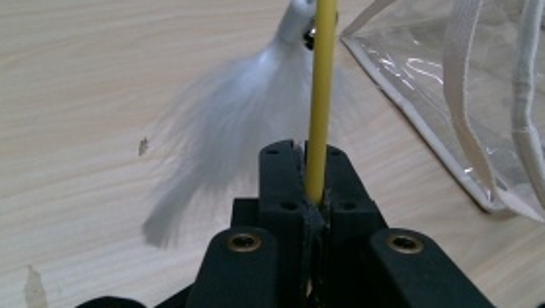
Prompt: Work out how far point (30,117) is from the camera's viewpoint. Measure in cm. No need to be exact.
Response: Around 30cm.

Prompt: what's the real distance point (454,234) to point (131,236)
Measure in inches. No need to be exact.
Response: roughly 8in

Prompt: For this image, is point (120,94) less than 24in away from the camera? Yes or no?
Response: Yes

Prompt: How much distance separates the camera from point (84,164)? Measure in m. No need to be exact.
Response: Approximately 0.28m.

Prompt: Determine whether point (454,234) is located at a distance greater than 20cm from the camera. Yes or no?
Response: Yes

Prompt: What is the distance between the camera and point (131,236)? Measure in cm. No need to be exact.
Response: Approximately 26cm.

